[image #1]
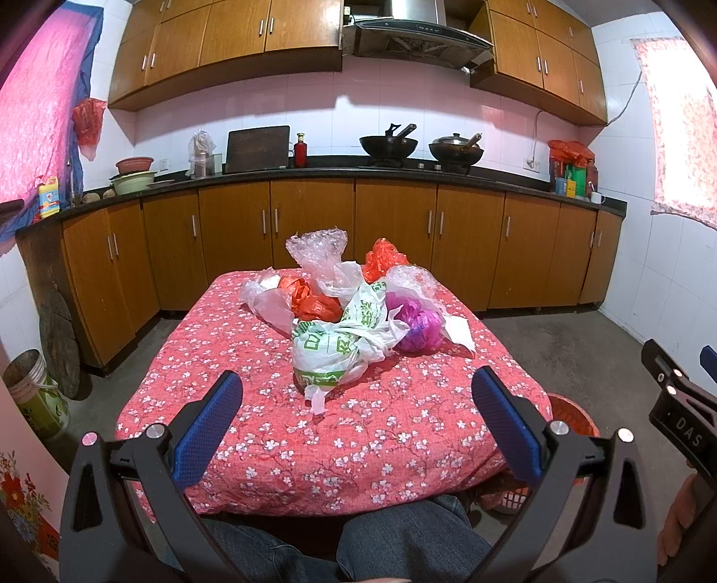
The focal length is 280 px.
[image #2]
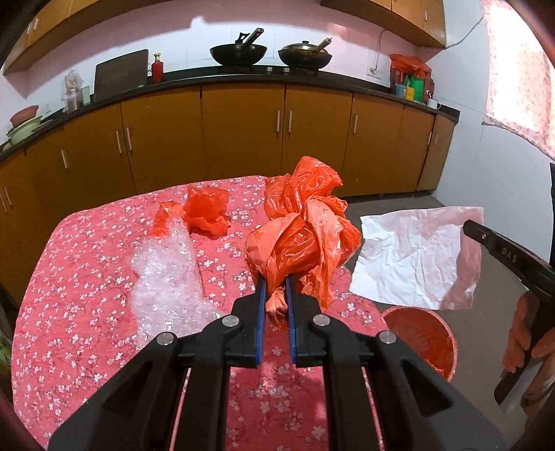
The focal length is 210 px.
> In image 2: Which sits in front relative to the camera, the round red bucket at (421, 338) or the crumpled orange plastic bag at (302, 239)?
The crumpled orange plastic bag is nearer.
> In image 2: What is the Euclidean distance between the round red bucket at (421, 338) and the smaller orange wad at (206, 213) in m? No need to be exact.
Straight line: 0.65 metres.
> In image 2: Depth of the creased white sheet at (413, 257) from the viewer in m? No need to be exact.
Maybe 0.22 metres.
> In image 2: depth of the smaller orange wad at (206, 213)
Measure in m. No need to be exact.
0.30 metres, roughly.
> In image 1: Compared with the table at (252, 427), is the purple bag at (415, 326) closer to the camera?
No.
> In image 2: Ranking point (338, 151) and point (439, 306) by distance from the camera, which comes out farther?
The more distant is point (338, 151).
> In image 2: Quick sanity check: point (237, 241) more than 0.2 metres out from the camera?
Yes.
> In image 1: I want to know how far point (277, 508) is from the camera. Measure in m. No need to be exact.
About 0.20 metres from the camera.
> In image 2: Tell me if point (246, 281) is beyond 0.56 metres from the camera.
No.
